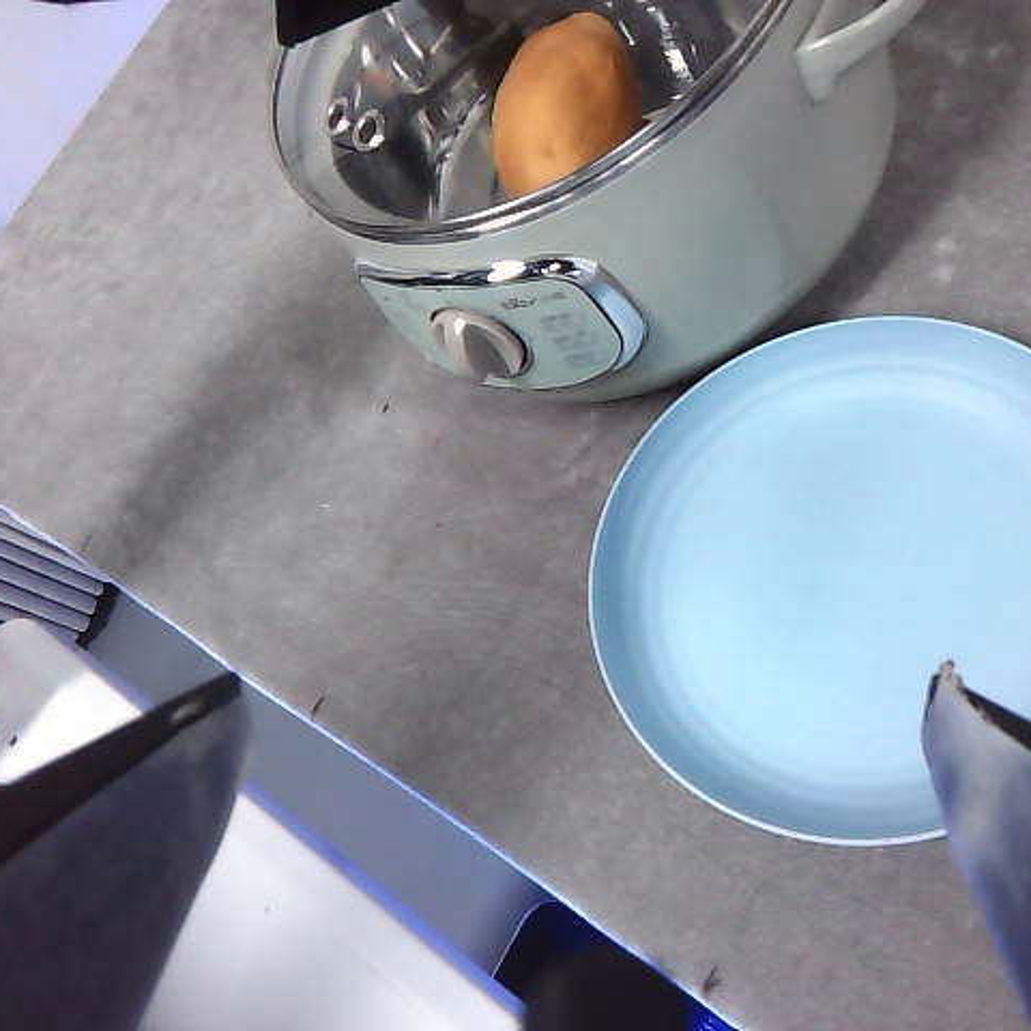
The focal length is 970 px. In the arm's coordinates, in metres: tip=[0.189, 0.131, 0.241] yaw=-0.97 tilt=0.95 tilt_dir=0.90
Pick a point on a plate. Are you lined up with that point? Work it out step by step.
Plate: pixel (881, 499)
Going straight down, the gripper lands at: (856, 918)
Offset right in the picture ~ 0.031 m
Offset up in the picture ~ 0.147 m
Picture right, in the arm's axes = (cos(yaw), sin(yaw)) = (cos(-0.97), sin(-0.97)) = (0.565, -0.825)
Picture up, in the arm's axes = (-sin(yaw), cos(yaw)) = (0.825, 0.565)
Move = offset right * picture right + offset up * picture up = 0.031 * (0.565, -0.825) + 0.147 * (0.825, 0.565) = (0.139, 0.057) m
Target = tip + move = (0.189, 0.131) + (0.139, 0.057) = (0.328, 0.188) m
Length of the move = sqrt(0.139**2 + 0.057**2) = 0.150 m
Lined up (within 0.02 m)? 0.150 >= 0.02, so no
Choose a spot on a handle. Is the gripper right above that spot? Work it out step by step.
Handle: pixel (828, 48)
Going straight down, the gripper lands at: (856, 918)
Offset right in the picture ~ 0.044 m, ignoring height (the point only appears left of the landing spot because of the viewpoint)
Offset up in the picture ~ 0.251 m
Picture right, in the arm's axes = (cos(yaw), sin(yaw)) = (cos(-0.97), sin(-0.97)) = (0.565, -0.825)
Picture up, in the arm's axes = (-sin(yaw), cos(yaw)) = (0.825, 0.565)
Move = offset right * picture right + offset up * picture up = 0.044 * (0.565, -0.825) + 0.251 * (0.825, 0.565) = (0.232, 0.106) m
Target = tip + move = (0.189, 0.131) + (0.232, 0.106) = (0.421, 0.237) m
Length of the move = sqrt(0.232**2 + 0.106**2) = 0.255 m
Lined up (within 0.02 m)? 0.255 >= 0.02, so no
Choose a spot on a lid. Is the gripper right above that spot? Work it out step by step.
Lid: pixel (385, 97)
Going straight down, the gripper lands at: (856, 918)
Offset right in the picture ~ -0.157 m
Offset up in the picture ~ 0.358 m
Picture right, in the arm's axes = (cos(yaw), sin(yaw)) = (cos(-0.97), sin(-0.97)) = (0.565, -0.825)
Picture up, in the arm's axes = (-sin(yaw), cos(yaw)) = (0.825, 0.565)
Move = offset right * picture right + offset up * picture up = -0.157 * (0.565, -0.825) + 0.358 * (0.825, 0.565) = (0.207, 0.332) m
Target = tip + move = (0.189, 0.131) + (0.207, 0.332) = (0.396, 0.463) m
Length of the move = sqrt(0.207**2 + 0.332**2) = 0.391 m
Lined up (within 0.02 m)? 0.391 >= 0.02, so no
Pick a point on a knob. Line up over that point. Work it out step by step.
Knob: pixel (480, 349)
Going straight down, the gripper lands at: (856, 918)
Offset right in the picture ~ -0.105 m
Offset up in the picture ~ 0.202 m
Picture right, in the arm's axes = (cos(yaw), sin(yaw)) = (cos(-0.97), sin(-0.97)) = (0.565, -0.825)
Picture up, in the arm's axes = (-sin(yaw), cos(yaw)) = (0.825, 0.565)
Move = offset right * picture right + offset up * picture up = -0.105 * (0.565, -0.825) + 0.202 * (0.825, 0.565) = (0.107, 0.201) m
Target = tip + move = (0.189, 0.131) + (0.107, 0.201) = (0.296, 0.332) m
Length of the move = sqrt(0.107**2 + 0.201**2) = 0.228 m
Lined up before moving (within 0.02 m)? 0.228 >= 0.02, so no
